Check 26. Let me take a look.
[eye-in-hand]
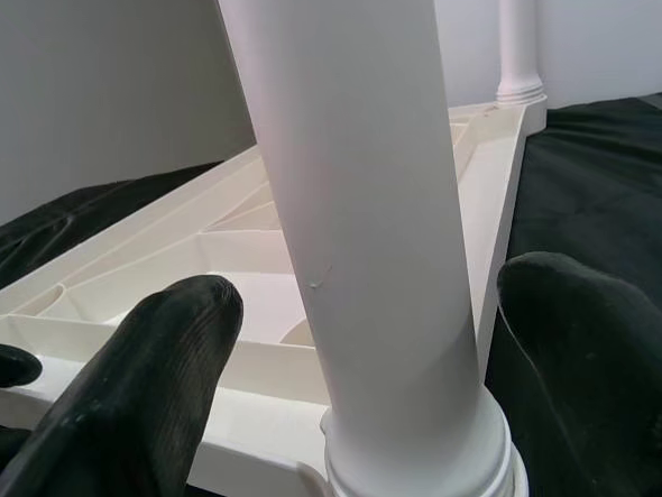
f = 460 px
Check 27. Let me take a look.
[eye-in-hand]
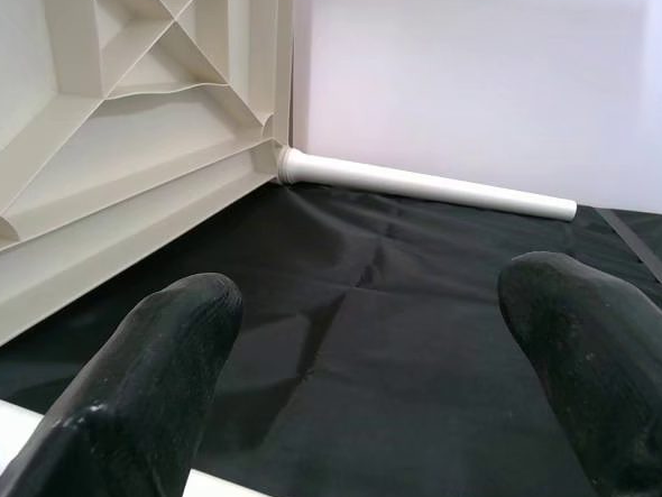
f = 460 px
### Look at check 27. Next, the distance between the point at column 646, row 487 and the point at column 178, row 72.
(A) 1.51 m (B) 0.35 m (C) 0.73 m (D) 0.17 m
B

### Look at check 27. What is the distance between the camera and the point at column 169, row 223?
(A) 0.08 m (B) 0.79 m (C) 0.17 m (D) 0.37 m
D

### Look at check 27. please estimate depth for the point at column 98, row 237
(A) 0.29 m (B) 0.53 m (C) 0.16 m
A

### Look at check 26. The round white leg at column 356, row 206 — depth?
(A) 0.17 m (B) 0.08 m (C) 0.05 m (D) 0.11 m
B

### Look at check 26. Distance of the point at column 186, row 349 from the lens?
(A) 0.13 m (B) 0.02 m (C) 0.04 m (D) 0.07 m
D

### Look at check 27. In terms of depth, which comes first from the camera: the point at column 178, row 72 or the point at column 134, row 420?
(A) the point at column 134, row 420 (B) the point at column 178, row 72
A

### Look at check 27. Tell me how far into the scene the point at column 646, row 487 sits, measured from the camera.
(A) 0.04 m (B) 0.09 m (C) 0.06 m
C

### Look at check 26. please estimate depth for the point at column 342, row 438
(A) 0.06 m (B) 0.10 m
B

